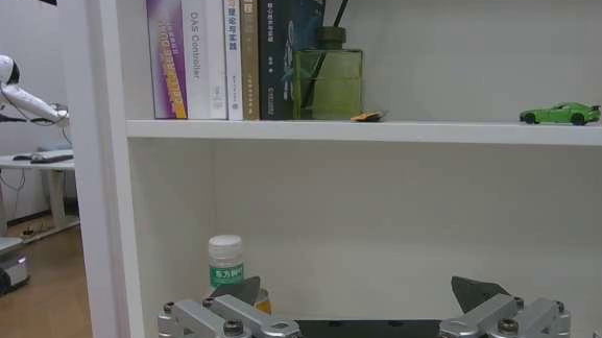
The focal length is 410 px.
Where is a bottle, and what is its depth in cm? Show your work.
Position in the image: (225, 247)
Opposite edges: (209, 262), (242, 261)
Size in pixels = √((242 - 209)² + (262 - 261)²) = 33 px
Actual size ≈ 3.9 cm
Distance = focal length · actual size / size in pixels = 410 · 3.9 / 33 = 48.5 cm
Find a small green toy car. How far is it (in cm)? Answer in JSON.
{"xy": [576, 114], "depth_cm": 44.7}
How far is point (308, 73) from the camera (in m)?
0.53
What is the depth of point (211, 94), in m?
0.48
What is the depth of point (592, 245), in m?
0.66
